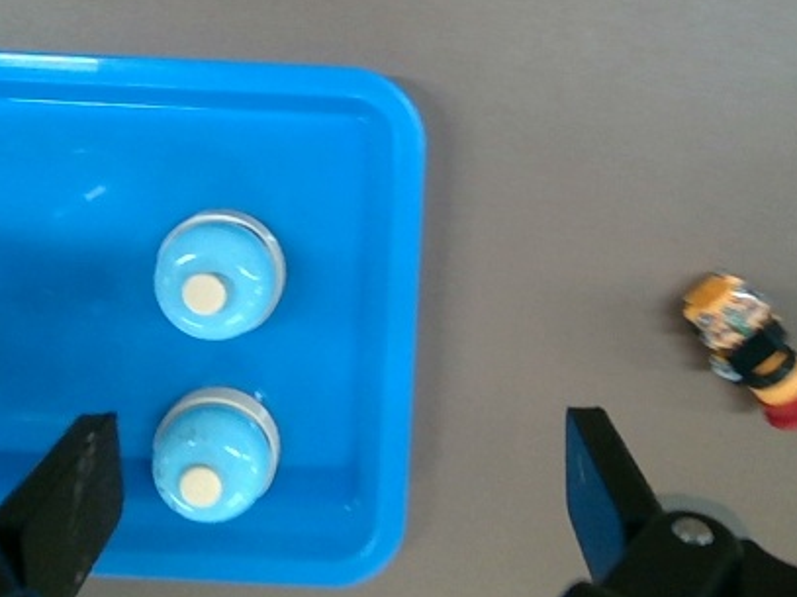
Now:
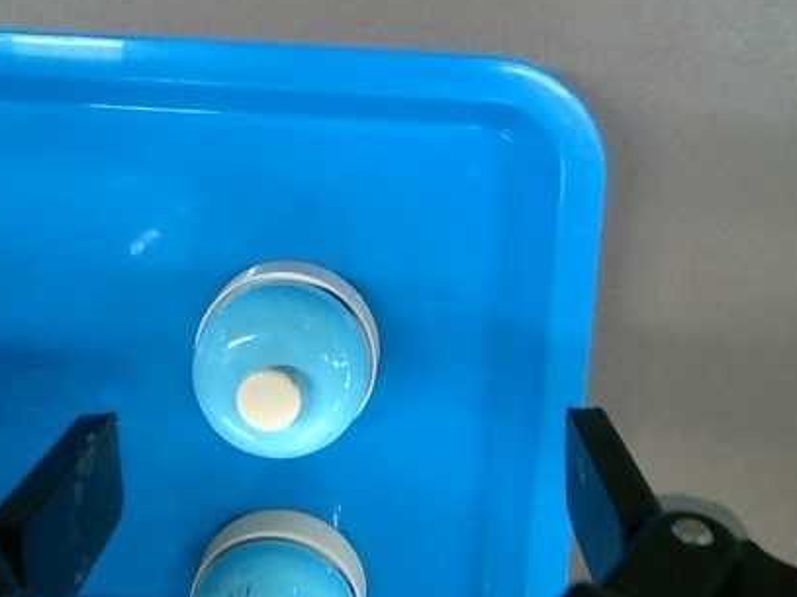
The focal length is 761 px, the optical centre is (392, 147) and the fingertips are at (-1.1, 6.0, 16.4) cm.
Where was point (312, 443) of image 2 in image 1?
[235, 328]
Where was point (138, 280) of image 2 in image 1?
[115, 224]
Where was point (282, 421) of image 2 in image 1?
[212, 309]
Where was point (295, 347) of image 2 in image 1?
[222, 262]
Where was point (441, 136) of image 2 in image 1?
[325, 123]
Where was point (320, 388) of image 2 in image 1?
[238, 290]
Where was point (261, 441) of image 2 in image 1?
[199, 323]
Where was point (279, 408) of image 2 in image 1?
[210, 300]
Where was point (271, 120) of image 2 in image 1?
[207, 112]
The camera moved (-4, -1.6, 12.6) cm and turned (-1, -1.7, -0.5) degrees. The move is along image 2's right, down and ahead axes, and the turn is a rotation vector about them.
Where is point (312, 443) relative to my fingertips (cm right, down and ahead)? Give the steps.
Match in image 1: (235, 328)
Lens distortion: small
Corrected for the turn = (235, 328) rotated by (1, 1.7, 0.5) degrees = (257, 312)
Parallax in y = 312 − 443 = -131 px
Pixels from centre = 312 − 147 = 165 px
Depth = (focal length × move down − pixels from centre × move ahead) ÷ parallax = (761 × (-1.6) − 165 × 12.6) ÷ (-131) = (-1217.6 − 2079) ÷ (-131) = -3296.6 ÷ (-131) = 25.2 cm
Right of the camera = (x − centre x) × depth ÷ focal length = (312 − 392) × 25.2 ÷ 761 = -2.6 cm
Down from the camera = (y − centre y) × depth ÷ focal length = (443 − 147) × 25.2 ÷ 761 = 9.8 cm
From the fingertips = (right, down, depth) − fingertips = (-2.6, 9.8, 25.2) − (-1.1, 6.0, 16.4) = (-1.5, 3.8, 8.8) cm
Between the fingers? no
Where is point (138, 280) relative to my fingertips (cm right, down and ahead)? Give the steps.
Match in image 1: (115, 224)
Lens distortion: small
Corrected for the turn = (115, 224) rotated by (1, 1.7, 0.5) degrees = (140, 208)
Parallax in y = 208 − 280 = -72 px
Pixels from centre = 208 − 147 = 61 px
Depth = (focal length × move down − pixels from centre × move ahead) ÷ parallax = (761 × (-1.6) − 61 × 12.6) ÷ (-72) = (-1217.6 − 768.6) ÷ (-72) = -1986.2 ÷ (-72) = 27.6 cm
Right of the camera = (x − centre x) × depth ÷ focal length = (138 − 392) × 27.6 ÷ 761 = -9.2 cm
Down from the camera = (y − centre y) × depth ÷ focal length = (280 − 147) × 27.6 ÷ 761 = 4.8 cm
From the fingertips = (right, down, depth) − fingertips = (-9.2, 4.8, 27.6) − (-1.1, 6.0, 16.4) = (-8.1, -1.2, 11.2) cm
Between the fingers? no
